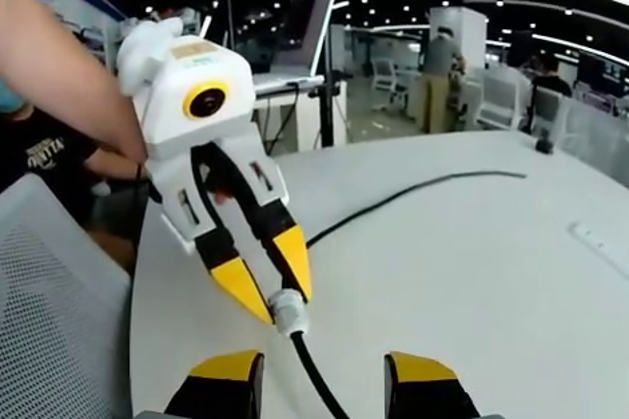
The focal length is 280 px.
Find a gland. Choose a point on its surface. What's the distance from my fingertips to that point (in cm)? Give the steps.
Where the fingertips would meet: pixel (321, 346), depth ≈ 12.5 cm
Gland: pixel (289, 315), depth ≈ 16.2 cm
Forward = object depth − fingertip depth = 16.2 − 12.5 = 3.7 cm
Right of the fingertips ≈ -1.8 cm
Down from the fingertips ≈ -0.3 cm
Distance = √(forward² + right² + down²) = √(3.7² + (-1.8)² + (-0.3)²) = 4.1 cm
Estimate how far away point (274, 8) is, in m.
3.897
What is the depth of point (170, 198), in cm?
16.5
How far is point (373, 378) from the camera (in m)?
0.176
